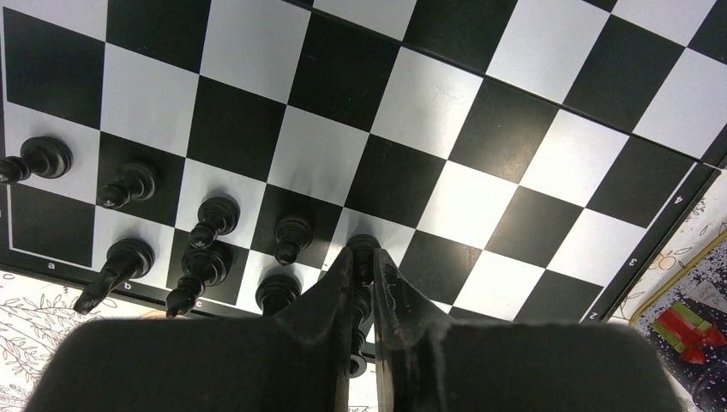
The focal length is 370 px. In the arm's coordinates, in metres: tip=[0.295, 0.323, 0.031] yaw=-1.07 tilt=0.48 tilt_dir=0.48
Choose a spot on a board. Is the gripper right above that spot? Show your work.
Board: pixel (460, 142)
Where the gripper would land: (365, 255)
Gap right in the image: about 0.037 m
Gap up in the image: about 0.044 m
Image right, in the arm's axes = (cos(yaw), sin(yaw)) = (cos(-1.07), sin(-1.07)) = (0.480, -0.877)
Image up, in the arm's axes = (-sin(yaw), cos(yaw)) = (0.877, 0.480)
Move = gap right * image right + gap up * image up = 0.037 * (0.480, -0.877) + 0.044 * (0.877, 0.480) = (0.056, -0.011) m
Target = tip + move = (0.295, 0.323) + (0.056, -0.011) = (0.351, 0.312) m
Distance to move = sqrt(0.056^2 + (-0.011)^2) = 0.057 m
Lined up (within 0.02 m)? 0.057 >= 0.02, so no
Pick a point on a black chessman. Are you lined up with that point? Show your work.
Black chessman: pixel (44, 160)
Where the gripper would land: (365, 255)
Gap right in the image: about -0.115 m
Gap up in the image: about 0.040 m
Image right, in the arm's axes = (cos(yaw), sin(yaw)) = (cos(-1.07), sin(-1.07)) = (0.480, -0.877)
Image up, in the arm's axes = (-sin(yaw), cos(yaw)) = (0.877, 0.480)
Move = gap right * image right + gap up * image up = -0.115 * (0.480, -0.877) + 0.040 * (0.877, 0.480) = (-0.020, 0.120) m
Target = tip + move = (0.295, 0.323) + (-0.020, 0.120) = (0.275, 0.443) m
Distance to move = sqrt((-0.020)^2 + 0.120^2) = 0.122 m
Lined up (within 0.02 m)? 0.122 >= 0.02, so no
